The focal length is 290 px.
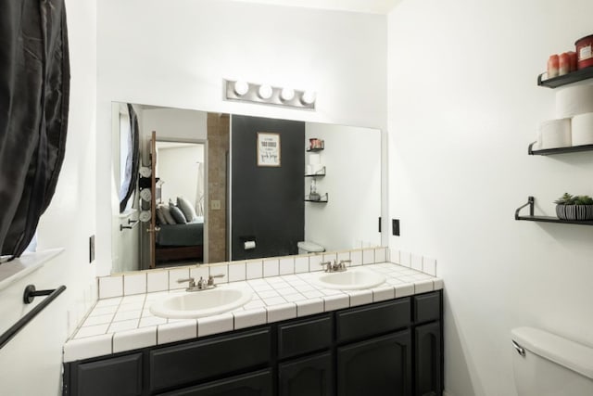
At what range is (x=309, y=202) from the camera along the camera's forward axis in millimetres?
2113

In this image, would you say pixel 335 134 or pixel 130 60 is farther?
pixel 335 134

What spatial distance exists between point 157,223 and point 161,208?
0.09m

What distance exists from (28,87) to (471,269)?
1.96 meters

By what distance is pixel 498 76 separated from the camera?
1521mm

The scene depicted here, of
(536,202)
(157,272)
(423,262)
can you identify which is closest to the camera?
(536,202)

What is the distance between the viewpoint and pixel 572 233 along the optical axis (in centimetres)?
124

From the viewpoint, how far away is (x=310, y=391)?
1426mm

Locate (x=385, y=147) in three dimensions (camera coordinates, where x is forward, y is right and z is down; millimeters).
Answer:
(2270, 691, -387)

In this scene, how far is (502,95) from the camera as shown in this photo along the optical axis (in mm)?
1498

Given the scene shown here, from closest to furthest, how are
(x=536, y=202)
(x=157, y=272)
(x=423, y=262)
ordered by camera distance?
1. (x=536, y=202)
2. (x=157, y=272)
3. (x=423, y=262)

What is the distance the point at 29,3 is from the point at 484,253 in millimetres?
1974

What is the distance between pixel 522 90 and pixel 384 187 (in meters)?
1.04

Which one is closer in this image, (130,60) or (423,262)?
(130,60)

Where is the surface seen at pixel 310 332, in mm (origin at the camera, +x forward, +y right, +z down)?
(1425, 70, 652)

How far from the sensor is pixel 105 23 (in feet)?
5.13

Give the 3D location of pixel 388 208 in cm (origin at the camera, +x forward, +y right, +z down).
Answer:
(226, 71, 8)

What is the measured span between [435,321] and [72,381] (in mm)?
1823

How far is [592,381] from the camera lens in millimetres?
1060

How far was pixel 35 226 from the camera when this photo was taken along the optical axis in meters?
0.66

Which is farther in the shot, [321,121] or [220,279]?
[321,121]

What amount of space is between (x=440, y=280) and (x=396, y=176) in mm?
780

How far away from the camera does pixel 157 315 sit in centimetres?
128
